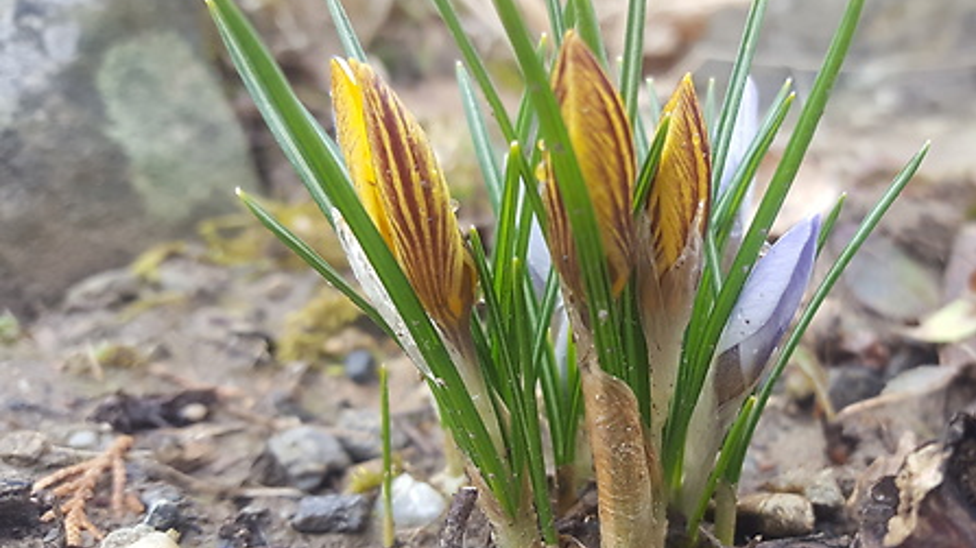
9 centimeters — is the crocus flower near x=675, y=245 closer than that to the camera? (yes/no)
No.

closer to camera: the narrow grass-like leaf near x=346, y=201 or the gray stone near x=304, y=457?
The narrow grass-like leaf is nearer.

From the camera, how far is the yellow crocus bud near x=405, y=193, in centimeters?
Roughly 15.9 centimeters from the viewpoint.

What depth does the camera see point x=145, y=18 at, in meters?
About 0.322 meters.

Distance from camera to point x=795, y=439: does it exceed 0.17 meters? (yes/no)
Yes.

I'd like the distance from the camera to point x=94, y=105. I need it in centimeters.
It's 30.6 centimeters away.

